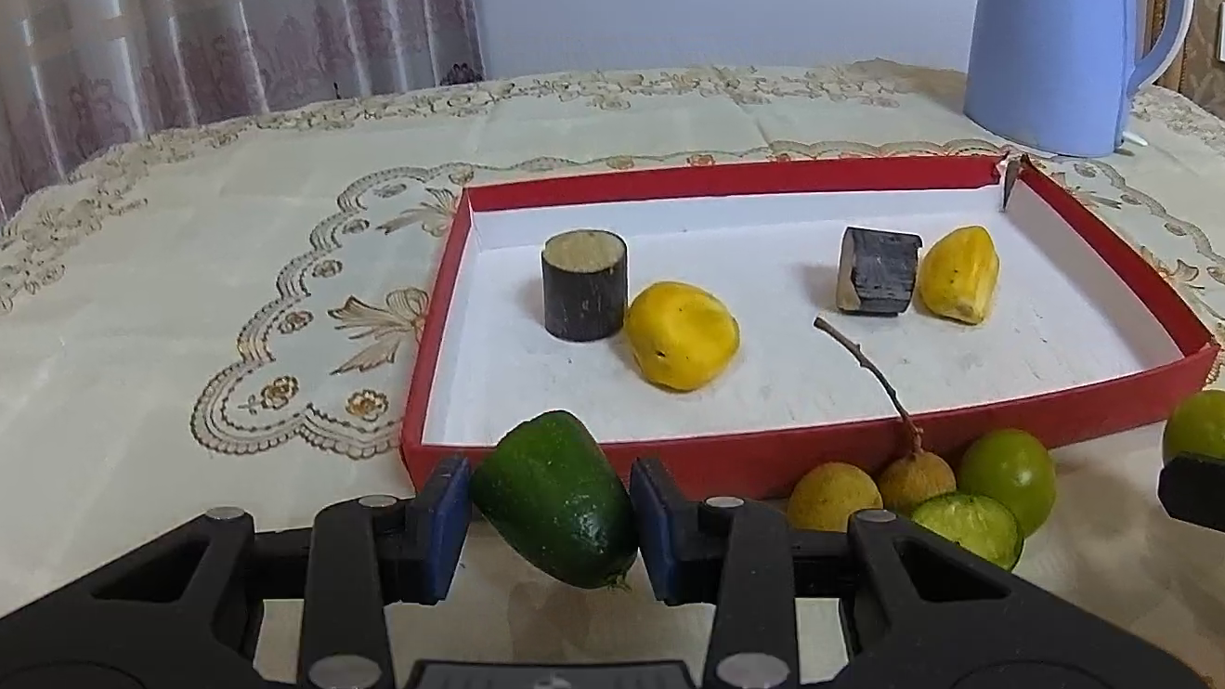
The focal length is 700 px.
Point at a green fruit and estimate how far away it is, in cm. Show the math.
Pixel: (548, 487)
Opposite edges: (505, 436), (623, 576)
Apparent size = sqrt((623 - 505)^2 + (576 - 436)^2) = 183 px
Physical size ≈ 3.8 cm
Distance from the camera = focal length * physical size / apparent size = 700 * 3.8 / 183 = 14.5 cm
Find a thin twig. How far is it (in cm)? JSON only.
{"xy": [822, 323], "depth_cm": 27.1}
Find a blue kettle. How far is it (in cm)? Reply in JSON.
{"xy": [1059, 68], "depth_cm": 41.9}
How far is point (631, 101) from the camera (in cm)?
56.9
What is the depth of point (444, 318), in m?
0.274
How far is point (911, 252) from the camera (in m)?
0.265
